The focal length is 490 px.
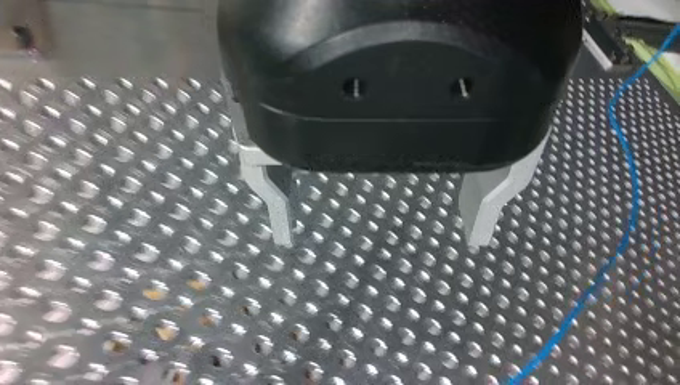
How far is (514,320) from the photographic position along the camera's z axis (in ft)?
1.02

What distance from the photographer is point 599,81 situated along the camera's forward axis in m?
0.55

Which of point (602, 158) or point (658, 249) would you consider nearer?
point (658, 249)

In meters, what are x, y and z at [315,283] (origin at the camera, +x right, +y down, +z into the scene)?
(-0.017, 0.041, 0.265)

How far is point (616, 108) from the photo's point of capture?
20.86 inches

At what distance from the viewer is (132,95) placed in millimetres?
283

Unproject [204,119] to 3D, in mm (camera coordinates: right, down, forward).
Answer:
(-85, -53, 295)

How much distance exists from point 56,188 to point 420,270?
0.664 feet

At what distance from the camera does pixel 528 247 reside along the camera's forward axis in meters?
0.36

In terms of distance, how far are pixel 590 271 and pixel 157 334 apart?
30.9 centimetres

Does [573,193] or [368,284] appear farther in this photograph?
[573,193]

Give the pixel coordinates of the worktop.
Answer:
[121, 241]

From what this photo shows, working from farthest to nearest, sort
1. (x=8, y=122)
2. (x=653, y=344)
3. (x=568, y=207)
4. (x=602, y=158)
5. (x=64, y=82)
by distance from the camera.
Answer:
(x=602, y=158) > (x=568, y=207) > (x=653, y=344) > (x=64, y=82) > (x=8, y=122)

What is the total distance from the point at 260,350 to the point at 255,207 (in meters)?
0.08

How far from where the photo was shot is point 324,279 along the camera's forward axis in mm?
269

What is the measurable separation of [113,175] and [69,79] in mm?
67

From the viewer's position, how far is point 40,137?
0.810 feet

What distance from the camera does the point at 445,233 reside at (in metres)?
0.33
